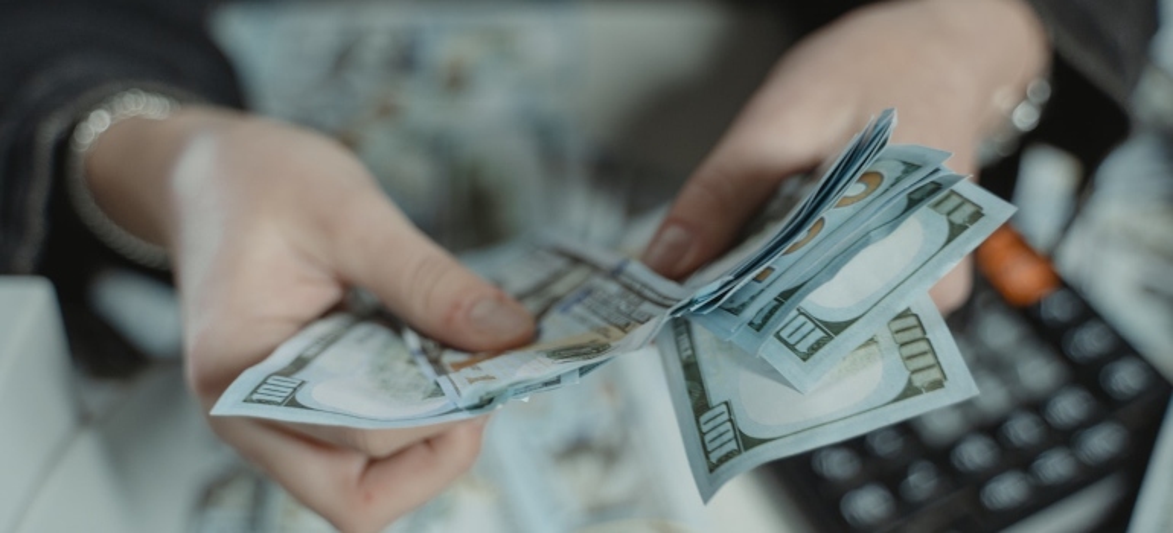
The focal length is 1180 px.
1. The us hundred dollar bill at <797, 421> is how far from the camera, in cm? Number only.
24.9
